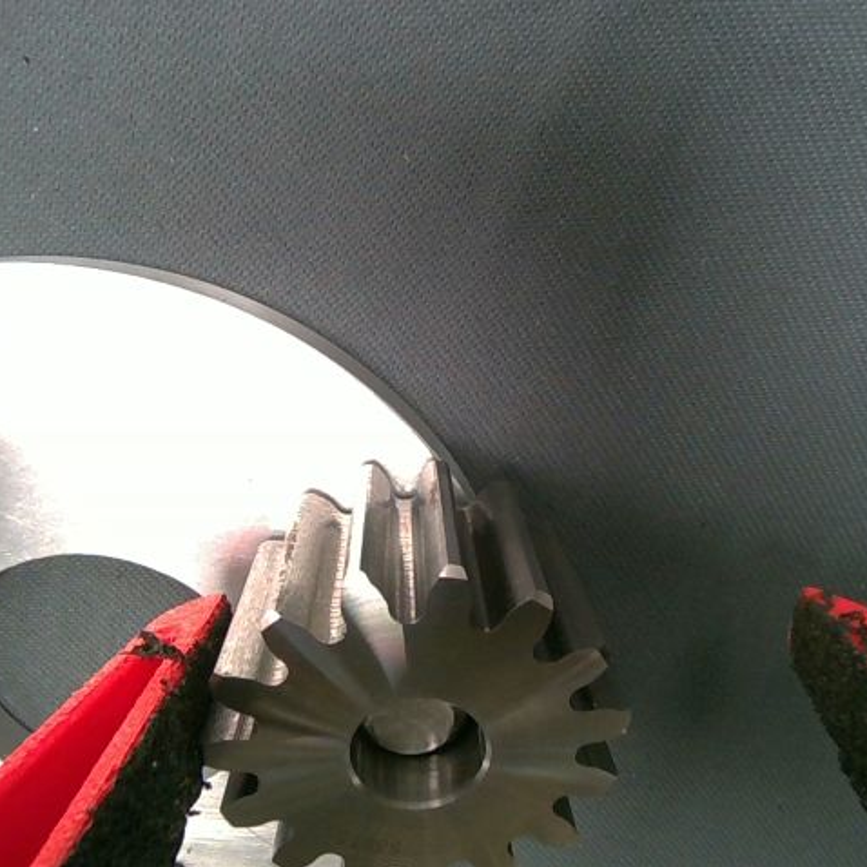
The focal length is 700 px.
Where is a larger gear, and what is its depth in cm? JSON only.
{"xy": [396, 720], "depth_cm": 8.5}
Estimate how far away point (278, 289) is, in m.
0.097
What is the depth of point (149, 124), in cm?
8.9
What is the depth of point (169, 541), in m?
0.102
